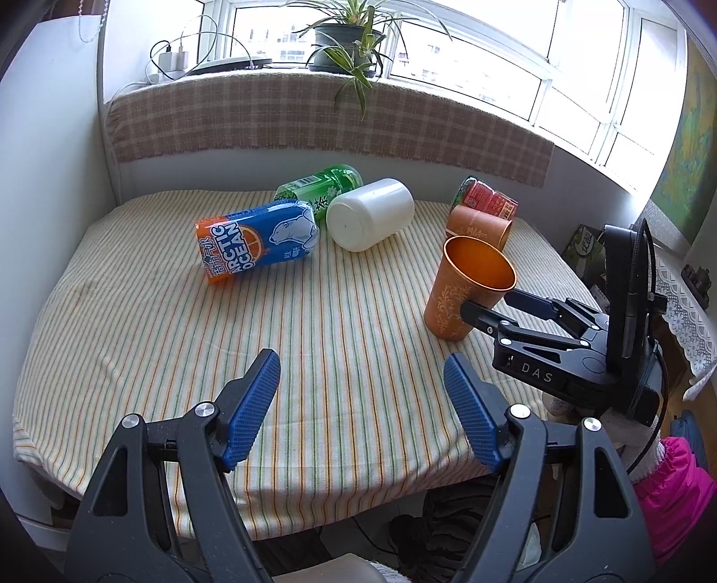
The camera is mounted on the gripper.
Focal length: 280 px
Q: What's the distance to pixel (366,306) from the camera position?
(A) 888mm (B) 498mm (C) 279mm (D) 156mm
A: C
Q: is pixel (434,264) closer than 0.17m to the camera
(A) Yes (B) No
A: B
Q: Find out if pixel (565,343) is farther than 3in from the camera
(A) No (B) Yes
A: B
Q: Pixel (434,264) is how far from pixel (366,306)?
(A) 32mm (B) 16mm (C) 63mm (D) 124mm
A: D
